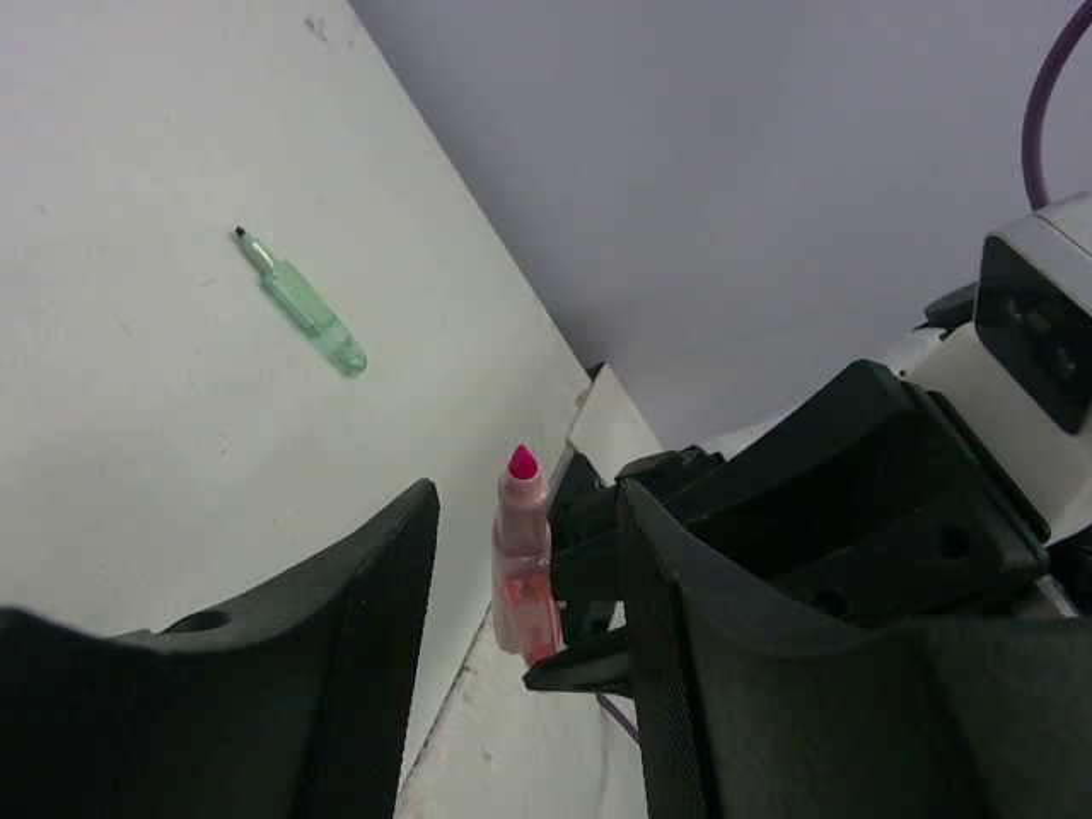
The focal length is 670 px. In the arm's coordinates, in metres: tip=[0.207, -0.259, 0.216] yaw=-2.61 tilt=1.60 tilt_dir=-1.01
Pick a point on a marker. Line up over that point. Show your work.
Marker: at (526, 555)
Where the gripper would land: (63, 729)
Error right in the image ≈ 0.021 m
Error up in the image ≈ 0.008 m
Image right, in the arm's axes = (cos(yaw), sin(yaw)) = (cos(-2.61), sin(-2.61)) = (-0.862, -0.507)
Image up, in the arm's axes = (-sin(yaw), cos(yaw)) = (0.507, -0.862)
Move = error right × image right + error up × image up = 0.021 × (-0.862, -0.507) + 0.008 × (0.507, -0.862) = (-0.014, -0.018) m
Goal = tip + move = (0.207, -0.259) + (-0.014, -0.018) = (0.193, -0.277) m
Length of the move = √((-0.014)² + (-0.018)²) = 0.023 m
Lined up before the move (within 0.02 m)? 0.023 ≥ 0.02, so no
